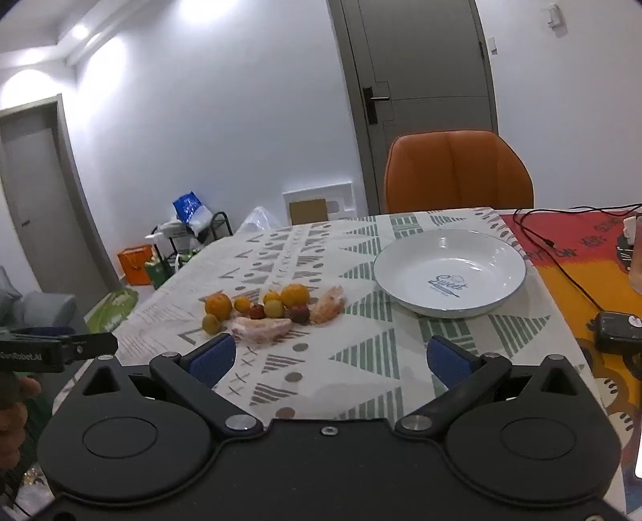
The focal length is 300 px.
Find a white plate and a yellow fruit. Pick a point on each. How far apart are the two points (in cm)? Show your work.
White plate: at (449, 273), depth ≈ 40.3 cm
Yellow fruit: at (295, 293), depth ≈ 39.6 cm
Offset in the image plane ≈ 21.6 cm
Depth offset = 40.3 - 39.6 = 0.7 cm
Straight-line distance = √(offset in the image plane² + depth offset²) = √(21.6² + 0.7²) = 21.6 cm
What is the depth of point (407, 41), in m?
1.34
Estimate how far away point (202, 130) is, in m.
1.78
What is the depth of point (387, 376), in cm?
27.6
